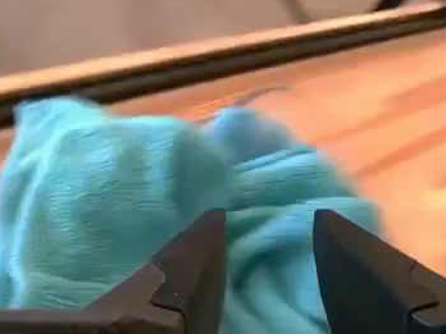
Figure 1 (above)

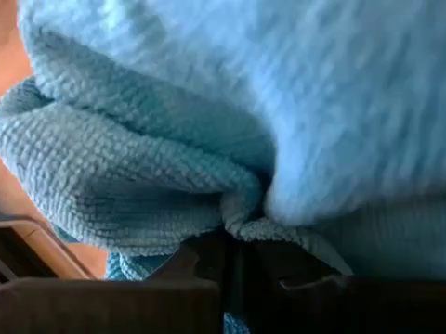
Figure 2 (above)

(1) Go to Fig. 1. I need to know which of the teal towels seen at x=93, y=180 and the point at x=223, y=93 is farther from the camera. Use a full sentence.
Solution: Depth comparison of the teal towels seen at x=93, y=180 and the point at x=223, y=93: the farther is the point at x=223, y=93.
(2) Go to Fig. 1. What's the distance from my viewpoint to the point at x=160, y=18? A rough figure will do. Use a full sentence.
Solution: The estimated depth of the point at x=160, y=18 from the camera is 156 centimetres.
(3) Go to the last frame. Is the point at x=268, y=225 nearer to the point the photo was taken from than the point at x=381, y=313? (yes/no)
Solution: no
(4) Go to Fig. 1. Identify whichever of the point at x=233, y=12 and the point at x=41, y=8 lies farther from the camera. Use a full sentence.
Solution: Seen from the camera, of the point at x=233, y=12 and the point at x=41, y=8 the further one is the point at x=233, y=12.
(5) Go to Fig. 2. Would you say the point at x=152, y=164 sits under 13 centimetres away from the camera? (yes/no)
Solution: yes
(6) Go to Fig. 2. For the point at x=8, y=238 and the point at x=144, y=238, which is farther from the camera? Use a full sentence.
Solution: Comparing the point at x=8, y=238 with the point at x=144, y=238, the object at greater depth is the point at x=8, y=238.
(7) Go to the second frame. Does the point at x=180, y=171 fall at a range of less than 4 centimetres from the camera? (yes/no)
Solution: no
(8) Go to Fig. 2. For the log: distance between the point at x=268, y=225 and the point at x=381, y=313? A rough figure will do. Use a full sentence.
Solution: The point at x=268, y=225 and the point at x=381, y=313 are 5 centimetres apart.
